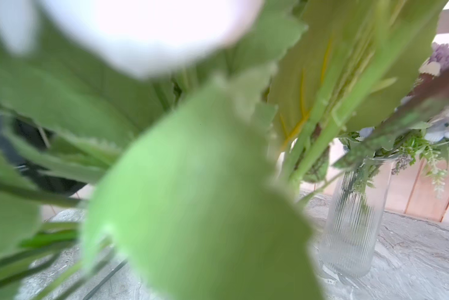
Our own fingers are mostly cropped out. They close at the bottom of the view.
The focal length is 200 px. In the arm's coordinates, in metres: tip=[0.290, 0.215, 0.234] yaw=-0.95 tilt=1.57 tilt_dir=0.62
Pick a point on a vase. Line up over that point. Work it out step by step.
Vase: pixel (346, 246)
Where the gripper would land: below the picture
Offset right in the picture ≈ 0.164 m
Offset up in the picture ≈ 0.186 m
Picture right, in the arm's axes = (cos(yaw), sin(yaw)) = (cos(-0.95), sin(-0.95)) = (0.582, -0.813)
Picture up, in the arm's axes = (-sin(yaw), cos(yaw)) = (0.813, 0.582)
Move = offset right × picture right + offset up × picture up = 0.164 × (0.582, -0.813) + 0.186 × (0.813, 0.582) = (0.247, -0.025) m
Target = tip + move = (0.290, 0.215) + (0.247, -0.025) = (0.537, 0.190) m
Length of the move = √(0.247² + (-0.025)²) = 0.248 m
Already lined up (within 0.02 m)? 0.248 ≥ 0.02, so no
